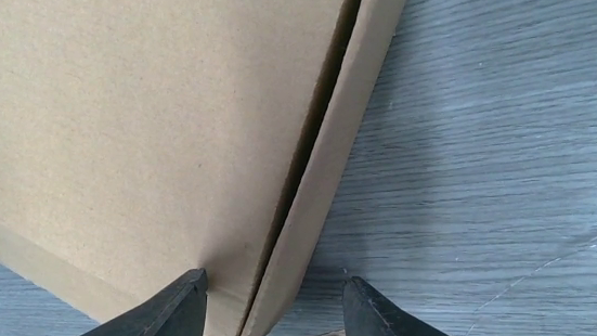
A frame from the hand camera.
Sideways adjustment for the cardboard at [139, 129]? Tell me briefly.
Estimate: 46 millimeters left.
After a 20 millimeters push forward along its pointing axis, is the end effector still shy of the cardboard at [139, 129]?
Yes.
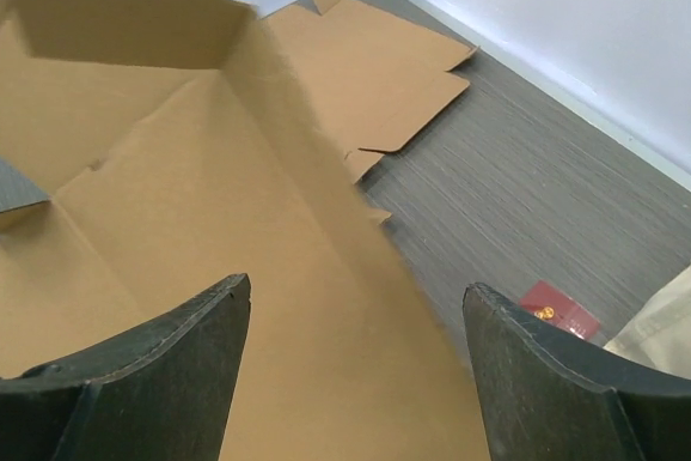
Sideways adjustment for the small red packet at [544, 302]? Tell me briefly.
Estimate: 181 millimeters right.
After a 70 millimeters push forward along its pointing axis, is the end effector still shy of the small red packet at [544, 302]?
Yes.
